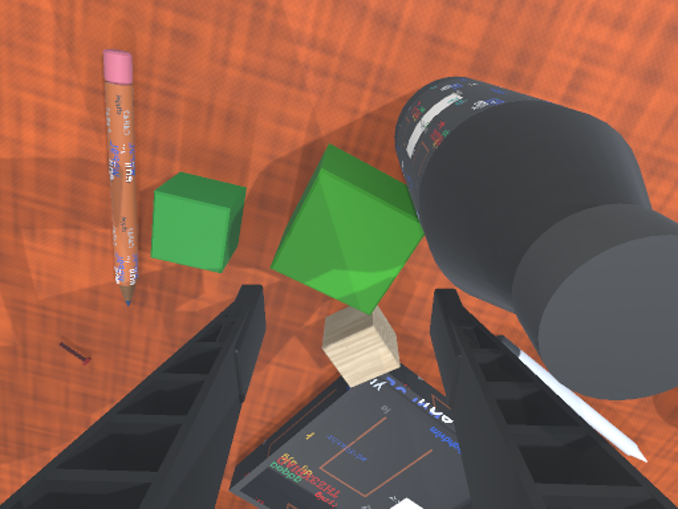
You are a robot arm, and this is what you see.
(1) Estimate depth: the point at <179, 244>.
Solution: 19.7 centimetres
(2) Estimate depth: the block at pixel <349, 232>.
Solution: 17.4 centimetres
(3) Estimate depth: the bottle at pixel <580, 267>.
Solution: 6.3 centimetres
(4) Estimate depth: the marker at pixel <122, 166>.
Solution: 20.6 centimetres
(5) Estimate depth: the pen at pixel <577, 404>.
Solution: 26.0 centimetres
